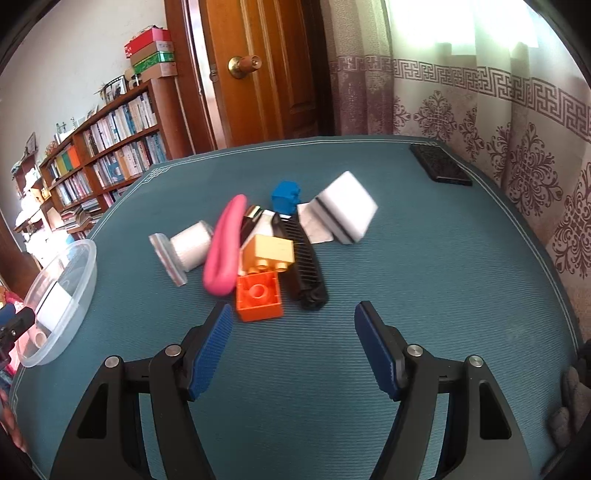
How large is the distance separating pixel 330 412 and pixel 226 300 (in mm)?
123

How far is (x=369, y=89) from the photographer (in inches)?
18.06

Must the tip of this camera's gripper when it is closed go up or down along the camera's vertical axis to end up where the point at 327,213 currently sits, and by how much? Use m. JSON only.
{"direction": "up", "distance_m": 0.066}

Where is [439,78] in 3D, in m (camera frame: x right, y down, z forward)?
(0.341, -0.389, 0.331)

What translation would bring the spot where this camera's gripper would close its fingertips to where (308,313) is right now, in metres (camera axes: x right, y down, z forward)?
(0.012, 0.014, 0.039)

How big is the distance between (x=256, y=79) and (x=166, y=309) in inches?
26.02

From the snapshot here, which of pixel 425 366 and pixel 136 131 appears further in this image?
pixel 136 131

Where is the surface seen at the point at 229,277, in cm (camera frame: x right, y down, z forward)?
(-4.7, 2.3, 16.5)

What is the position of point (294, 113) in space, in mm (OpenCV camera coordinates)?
(8, -486, 731)

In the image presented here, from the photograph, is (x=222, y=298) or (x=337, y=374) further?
(x=222, y=298)

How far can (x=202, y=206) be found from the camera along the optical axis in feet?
1.021

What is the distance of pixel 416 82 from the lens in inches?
13.68

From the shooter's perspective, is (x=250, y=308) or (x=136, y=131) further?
(x=136, y=131)

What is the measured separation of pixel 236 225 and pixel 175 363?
0.465ft

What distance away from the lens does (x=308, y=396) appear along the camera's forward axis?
0.121 meters

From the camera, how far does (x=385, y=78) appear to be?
41.7 cm

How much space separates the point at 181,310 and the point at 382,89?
617 mm

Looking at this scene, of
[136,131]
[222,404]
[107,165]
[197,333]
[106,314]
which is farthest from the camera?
[107,165]

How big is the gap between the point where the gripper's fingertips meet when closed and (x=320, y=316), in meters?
0.043

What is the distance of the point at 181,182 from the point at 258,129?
13.67 inches

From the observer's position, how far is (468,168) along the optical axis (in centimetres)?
31.0

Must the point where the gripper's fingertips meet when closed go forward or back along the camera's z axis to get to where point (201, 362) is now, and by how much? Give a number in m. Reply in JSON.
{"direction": "back", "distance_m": 0.061}

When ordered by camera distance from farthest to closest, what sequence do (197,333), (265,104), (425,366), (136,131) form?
1. (136,131)
2. (265,104)
3. (197,333)
4. (425,366)

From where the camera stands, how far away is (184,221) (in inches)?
11.37

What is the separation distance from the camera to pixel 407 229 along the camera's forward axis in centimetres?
21.9

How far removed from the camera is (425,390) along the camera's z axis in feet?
0.164

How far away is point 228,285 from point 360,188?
0.502 ft
